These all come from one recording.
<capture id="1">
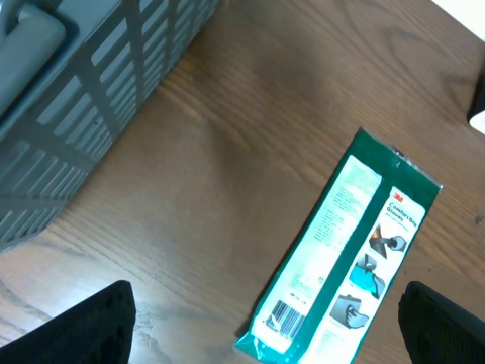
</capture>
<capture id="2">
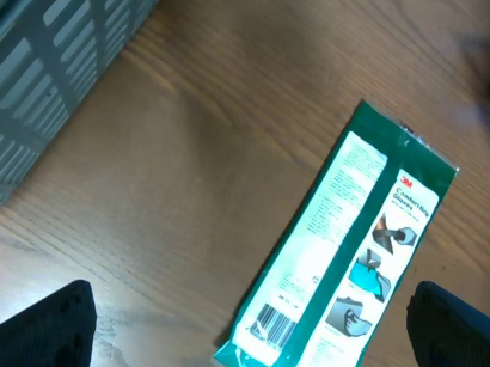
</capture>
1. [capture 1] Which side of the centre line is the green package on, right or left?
right
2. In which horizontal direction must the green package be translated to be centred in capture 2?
left
